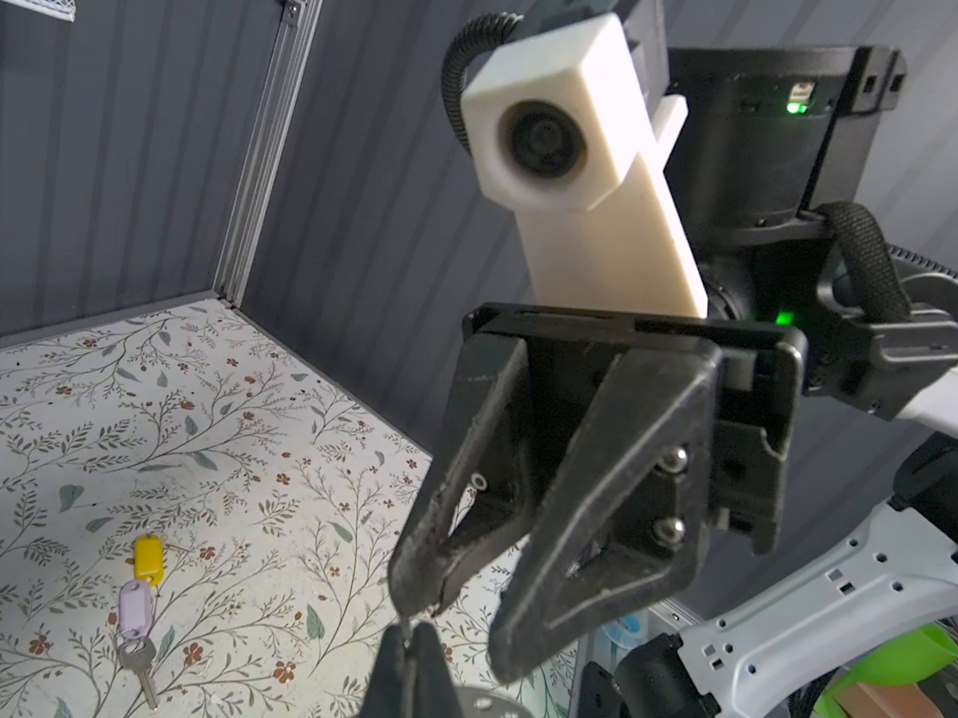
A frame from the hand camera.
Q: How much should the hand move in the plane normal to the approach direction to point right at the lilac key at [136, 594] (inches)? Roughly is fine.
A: Left by 9 in, down by 10 in.
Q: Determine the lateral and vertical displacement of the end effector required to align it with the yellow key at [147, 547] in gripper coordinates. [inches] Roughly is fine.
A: Left by 9 in, down by 10 in.
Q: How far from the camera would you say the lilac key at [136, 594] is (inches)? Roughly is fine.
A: Roughly 16 in.
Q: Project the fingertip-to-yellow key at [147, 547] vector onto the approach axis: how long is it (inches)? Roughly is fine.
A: Roughly 11 in.
